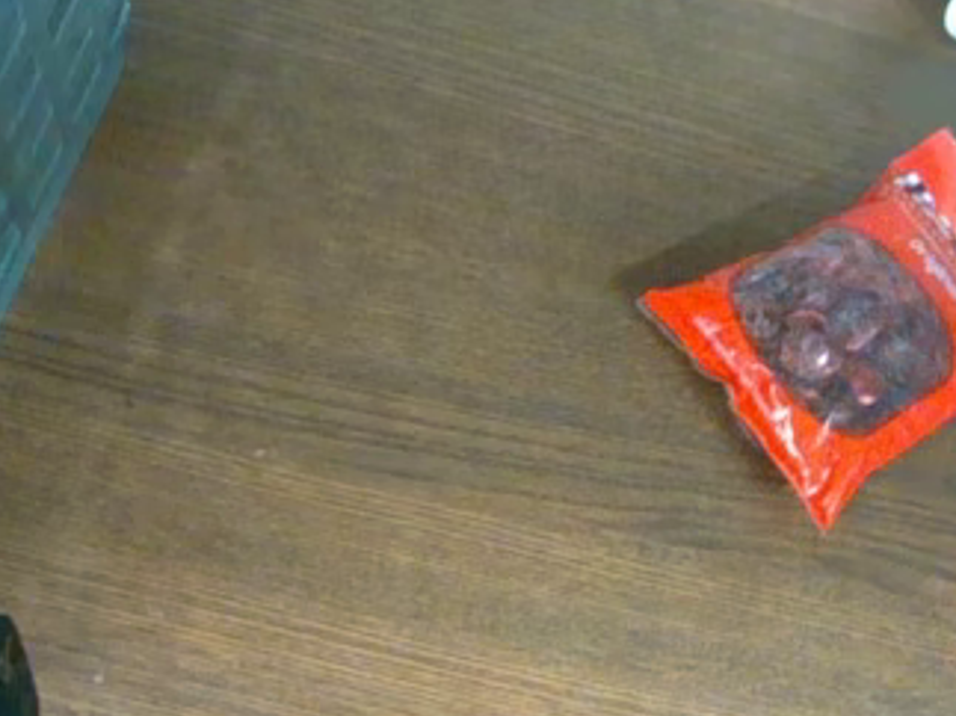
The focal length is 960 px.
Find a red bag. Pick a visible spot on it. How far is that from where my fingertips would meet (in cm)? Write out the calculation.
Where the fingertips would meet: at (502, 665), depth ~ 9.5 cm
Red bag: at (859, 332), depth ~ 38.1 cm
Forward = object depth - fingertip depth = 38.1 - 9.5 = 28.6 cm
Right of the fingertips ~ 13.9 cm
Down from the fingertips ~ -3.1 cm
Distance = sqrt(forward**2 + right**2 + down**2) = sqrt(28.6**2 + 13.9**2 + (-3.1)**2) = 31.9 cm
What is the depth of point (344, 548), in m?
0.35
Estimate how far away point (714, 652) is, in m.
0.36
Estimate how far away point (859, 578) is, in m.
0.38
